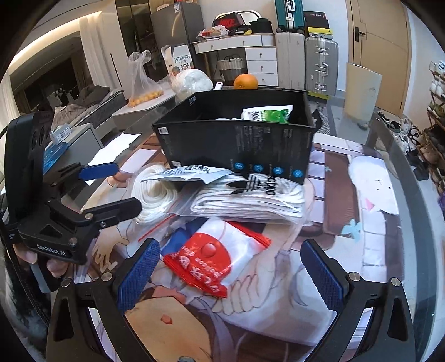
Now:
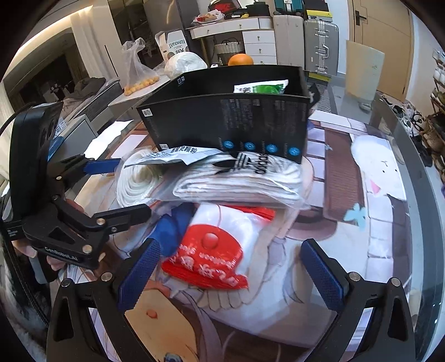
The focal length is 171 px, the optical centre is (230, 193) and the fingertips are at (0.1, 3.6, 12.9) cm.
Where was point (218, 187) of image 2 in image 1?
[232, 205]
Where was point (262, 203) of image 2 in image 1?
[270, 220]
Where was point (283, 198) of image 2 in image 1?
[289, 216]
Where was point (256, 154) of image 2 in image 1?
[264, 176]
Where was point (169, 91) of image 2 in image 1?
[181, 111]
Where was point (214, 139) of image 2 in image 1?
[225, 160]
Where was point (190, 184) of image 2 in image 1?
[206, 201]
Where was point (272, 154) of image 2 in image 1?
[278, 176]
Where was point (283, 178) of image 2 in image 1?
[290, 199]
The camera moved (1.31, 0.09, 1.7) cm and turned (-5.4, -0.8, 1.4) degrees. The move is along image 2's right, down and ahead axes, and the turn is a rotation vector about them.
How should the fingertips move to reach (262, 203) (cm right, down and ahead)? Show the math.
Match in image 1: (270, 220)
Lens distortion: too large to triangulate
Depth ≈ 12.3 cm
Right of the camera = (x − centre x) × depth / focal length = (262 − 230) × 12.3 / 171 = 2.3 cm
Down from the camera = (y − centre y) × depth / focal length = (203 − 193) × 12.3 / 171 = 0.7 cm
Offset = (right, down, depth) − fingertips = (2.3, 0.7, 12.3) − (0.1, 3.6, 12.9) = (2.2, -2.9, -0.6) cm
Is that point where the fingertips would close? no
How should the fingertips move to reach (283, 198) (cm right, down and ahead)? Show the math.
Match in image 1: (289, 216)
Lens distortion: small
Corrected for the turn = (289, 216) rotated by (5.4, 0.8, -1.4) degrees = (292, 198)
Parallax in x = 292 − 283 = 9 px, too small to triangulate
Depth ≈ 11.4 cm
Right of the camera = (x − centre x) × depth / focal length = (283 − 230) × 11.4 / 171 = 3.5 cm
Down from the camera = (y − centre y) × depth / focal length = (198 − 193) × 11.4 / 171 = 0.3 cm
Offset = (right, down, depth) − fingertips = (3.5, 0.3, 11.4) − (0.1, 3.6, 12.9) = (3.4, -3.3, -1.5) cm
Is that point where the fingertips would close? no
